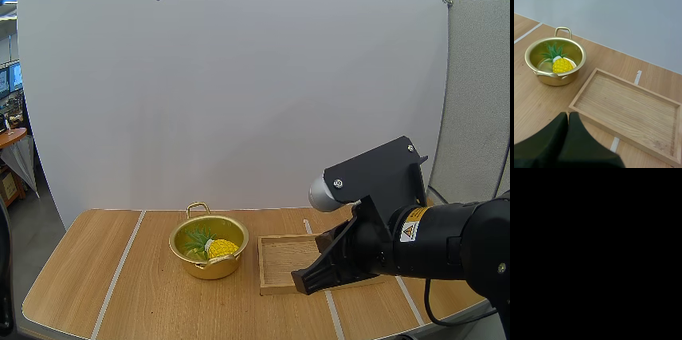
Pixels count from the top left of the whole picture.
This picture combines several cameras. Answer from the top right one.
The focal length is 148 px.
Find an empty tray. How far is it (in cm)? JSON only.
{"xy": [626, 100], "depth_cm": 39.9}
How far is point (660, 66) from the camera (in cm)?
51.5
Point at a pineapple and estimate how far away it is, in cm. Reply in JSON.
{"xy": [562, 65], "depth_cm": 39.5}
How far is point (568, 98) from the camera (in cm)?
39.6
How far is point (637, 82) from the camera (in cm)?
45.5
